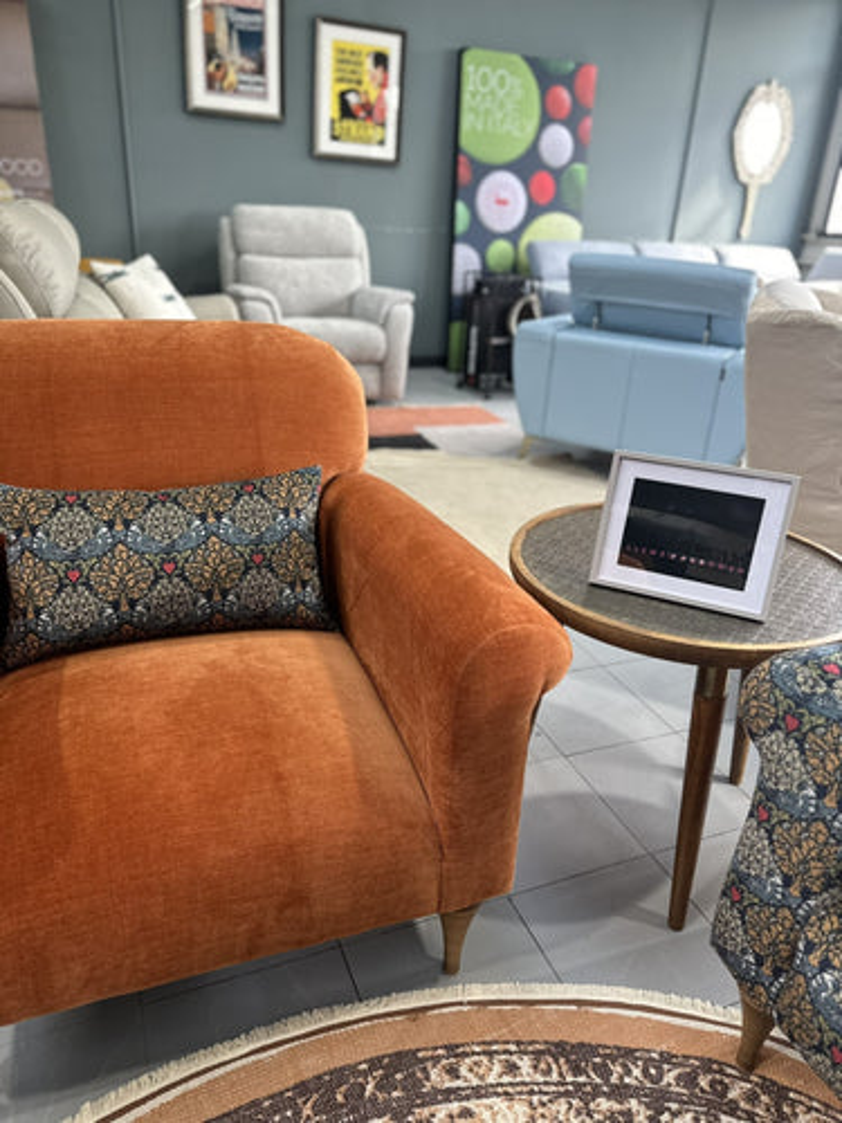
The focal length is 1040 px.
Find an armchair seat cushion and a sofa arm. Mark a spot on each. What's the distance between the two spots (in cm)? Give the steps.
Armchair seat cushion: at (344, 335), depth ~ 438.9 cm
Sofa arm: at (443, 665), depth ~ 154.9 cm
Offset in the image plane ~ 116.7 cm
Depth offset = 438.9 - 154.9 = 284.0 cm
Distance = sqrt(offset in the image plane**2 + depth offset**2) = sqrt(116.7**2 + 284.0**2) = 307.0 cm
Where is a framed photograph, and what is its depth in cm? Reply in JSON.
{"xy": [694, 533], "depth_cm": 175.7}
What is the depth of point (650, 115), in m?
5.663
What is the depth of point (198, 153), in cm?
468.4
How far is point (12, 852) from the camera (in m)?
1.453
